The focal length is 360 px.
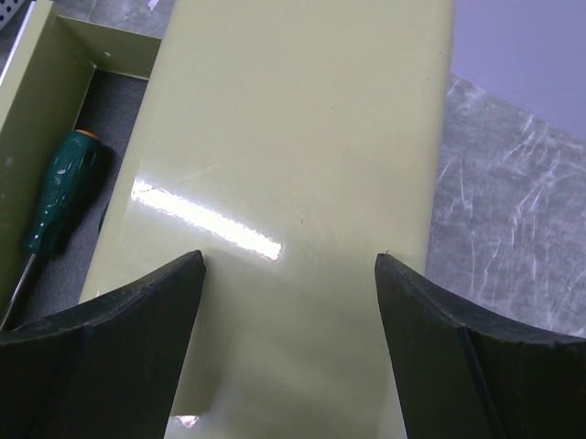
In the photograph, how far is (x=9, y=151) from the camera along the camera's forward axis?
21.4cm

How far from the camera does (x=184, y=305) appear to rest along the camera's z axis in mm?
126

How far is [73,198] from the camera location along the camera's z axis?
0.244 metres

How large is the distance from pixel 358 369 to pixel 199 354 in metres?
0.064

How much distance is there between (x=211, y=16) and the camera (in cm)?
17.1

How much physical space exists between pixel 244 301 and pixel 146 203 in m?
0.060

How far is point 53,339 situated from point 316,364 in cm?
10.4

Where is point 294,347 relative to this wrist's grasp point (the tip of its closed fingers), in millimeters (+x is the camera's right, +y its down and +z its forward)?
(3, 34, -4)

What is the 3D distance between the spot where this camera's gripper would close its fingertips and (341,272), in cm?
2.3

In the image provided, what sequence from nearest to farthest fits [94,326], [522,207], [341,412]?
[94,326], [341,412], [522,207]

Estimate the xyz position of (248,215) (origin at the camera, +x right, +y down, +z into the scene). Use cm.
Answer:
(-2.2, -0.1, 15.4)

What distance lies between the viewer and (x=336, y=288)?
149 millimetres

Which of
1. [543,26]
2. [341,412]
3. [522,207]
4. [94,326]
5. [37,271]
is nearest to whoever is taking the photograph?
[94,326]

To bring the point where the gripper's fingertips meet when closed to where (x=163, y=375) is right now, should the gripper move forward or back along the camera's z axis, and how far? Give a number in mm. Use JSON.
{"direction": "back", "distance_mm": 41}

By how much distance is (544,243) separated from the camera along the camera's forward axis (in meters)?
0.393

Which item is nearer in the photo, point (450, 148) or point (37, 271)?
point (37, 271)

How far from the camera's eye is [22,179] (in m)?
0.228

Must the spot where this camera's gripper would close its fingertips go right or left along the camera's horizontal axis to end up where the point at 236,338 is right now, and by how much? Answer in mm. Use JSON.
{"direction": "left", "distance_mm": 20}

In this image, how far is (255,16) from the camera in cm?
17.1

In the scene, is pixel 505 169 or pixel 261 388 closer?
pixel 261 388

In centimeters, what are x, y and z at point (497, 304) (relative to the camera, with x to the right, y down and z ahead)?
(20.6, 9.0, 37.2)

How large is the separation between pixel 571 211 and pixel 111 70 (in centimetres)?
48.5

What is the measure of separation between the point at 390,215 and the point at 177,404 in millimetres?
116

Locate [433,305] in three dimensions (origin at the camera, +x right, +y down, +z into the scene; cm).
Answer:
(3.3, 2.2, 9.0)

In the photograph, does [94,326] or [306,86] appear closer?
[94,326]

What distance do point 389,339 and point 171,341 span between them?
73 mm

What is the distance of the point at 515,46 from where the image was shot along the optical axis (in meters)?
0.434
